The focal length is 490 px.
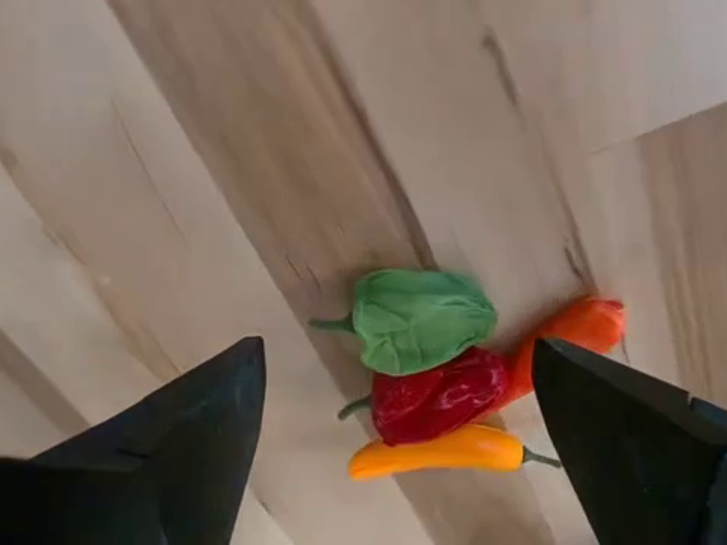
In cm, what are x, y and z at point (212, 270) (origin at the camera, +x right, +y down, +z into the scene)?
(-4.2, -0.1, 13.7)

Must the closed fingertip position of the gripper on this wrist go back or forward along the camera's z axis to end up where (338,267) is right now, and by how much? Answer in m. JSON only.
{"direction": "forward", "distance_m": 0.025}

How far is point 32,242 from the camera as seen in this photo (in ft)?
0.442

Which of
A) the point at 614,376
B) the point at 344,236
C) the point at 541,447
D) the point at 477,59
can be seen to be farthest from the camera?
the point at 541,447

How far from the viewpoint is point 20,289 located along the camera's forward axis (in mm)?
143

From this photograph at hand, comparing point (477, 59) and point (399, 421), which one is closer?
point (477, 59)

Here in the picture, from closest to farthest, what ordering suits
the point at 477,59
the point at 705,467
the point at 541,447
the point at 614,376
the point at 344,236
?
the point at 705,467 → the point at 614,376 → the point at 477,59 → the point at 344,236 → the point at 541,447

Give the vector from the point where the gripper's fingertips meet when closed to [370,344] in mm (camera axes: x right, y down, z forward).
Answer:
(-9, -1, 17)

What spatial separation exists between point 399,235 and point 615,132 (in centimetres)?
5.6

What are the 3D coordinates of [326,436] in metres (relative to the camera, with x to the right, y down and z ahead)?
(-0.012, 0.055, 0.166)

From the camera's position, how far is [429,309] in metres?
0.122

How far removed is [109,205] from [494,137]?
0.325ft

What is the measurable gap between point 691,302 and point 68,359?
0.609 ft

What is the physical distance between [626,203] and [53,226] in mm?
149

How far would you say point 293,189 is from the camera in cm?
12.4

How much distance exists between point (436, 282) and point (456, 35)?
0.057 metres

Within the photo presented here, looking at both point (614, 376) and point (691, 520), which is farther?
point (614, 376)

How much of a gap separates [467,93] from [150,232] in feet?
0.290

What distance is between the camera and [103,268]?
5.43 inches

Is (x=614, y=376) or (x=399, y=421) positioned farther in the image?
(x=399, y=421)

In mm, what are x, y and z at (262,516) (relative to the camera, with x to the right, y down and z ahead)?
(-39, 94, 188)

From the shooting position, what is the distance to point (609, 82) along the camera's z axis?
4.29 inches

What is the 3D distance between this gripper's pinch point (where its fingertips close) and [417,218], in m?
0.037

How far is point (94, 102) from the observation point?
116mm

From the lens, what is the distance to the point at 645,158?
0.382 feet

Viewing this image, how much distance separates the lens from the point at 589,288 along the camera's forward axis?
134mm

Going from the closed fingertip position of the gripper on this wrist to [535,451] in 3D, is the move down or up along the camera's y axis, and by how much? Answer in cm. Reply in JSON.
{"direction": "down", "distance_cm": 4.1}
